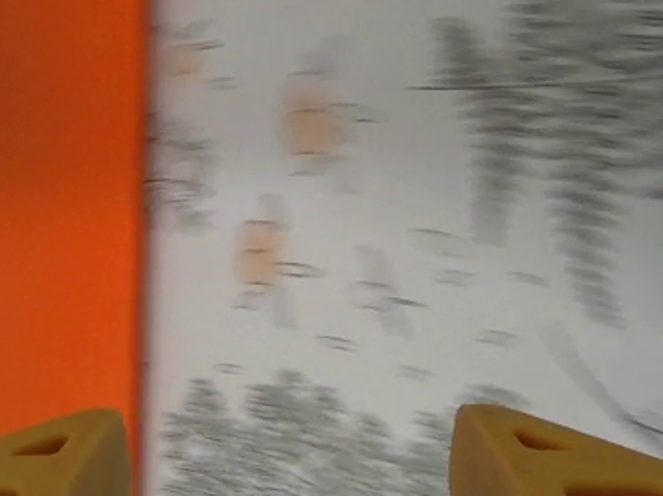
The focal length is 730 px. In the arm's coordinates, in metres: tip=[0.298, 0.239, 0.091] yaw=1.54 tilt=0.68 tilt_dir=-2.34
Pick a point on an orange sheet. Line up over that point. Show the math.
Orange sheet: pixel (41, 17)
Where the gripper would land: (467, 331)
Gap right in the picture ~ -0.128 m
Gap up in the picture ~ 0.081 m
Picture right, in the arm's axes = (cos(yaw), sin(yaw)) = (cos(1.54), sin(1.54)) = (0.031, 1.000)
Picture up, in the arm's axes = (-sin(yaw), cos(yaw)) = (-1.000, 0.031)
Move = gap right * picture right + gap up * picture up = -0.128 * (0.031, 1.000) + 0.081 * (-1.000, 0.031) = (-0.085, -0.125) m
New position = tip + move = (0.298, 0.239) + (-0.085, -0.125) = (0.213, 0.114) m
Length of the move = sqrt((-0.085)**2 + (-0.125)**2) = 0.151 m
Lined up before the move (within 0.02 m)? 0.151 >= 0.02, so no
